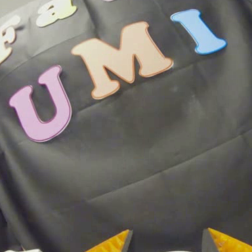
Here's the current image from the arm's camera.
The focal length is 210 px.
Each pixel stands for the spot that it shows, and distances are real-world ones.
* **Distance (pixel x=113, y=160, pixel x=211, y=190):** 35.2 cm
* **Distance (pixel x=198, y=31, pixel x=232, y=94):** 35.9 cm
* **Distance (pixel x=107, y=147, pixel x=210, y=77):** 47.8 cm
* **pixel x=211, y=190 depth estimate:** 63.3 cm
